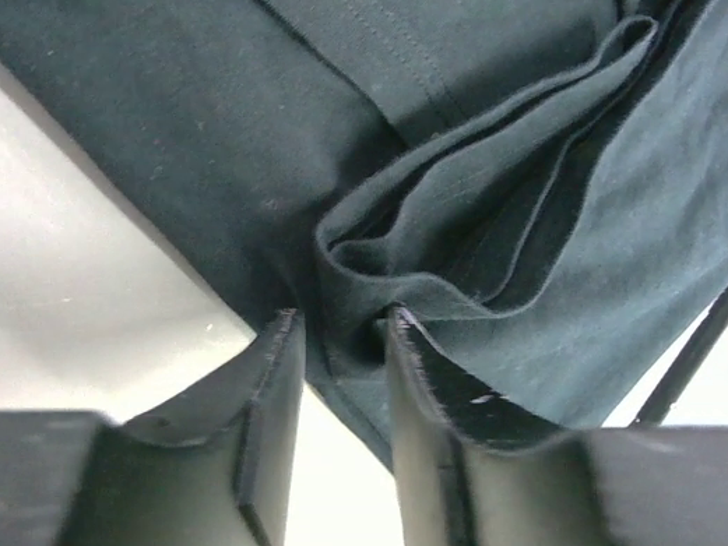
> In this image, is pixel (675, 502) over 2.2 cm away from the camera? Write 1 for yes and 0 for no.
1
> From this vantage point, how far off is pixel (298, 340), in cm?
12.7 cm.
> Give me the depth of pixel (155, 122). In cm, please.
11.4 cm.
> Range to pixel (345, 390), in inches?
6.7 in.
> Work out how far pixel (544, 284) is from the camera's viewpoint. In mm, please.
171 mm.
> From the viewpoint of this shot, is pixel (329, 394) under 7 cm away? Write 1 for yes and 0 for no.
0
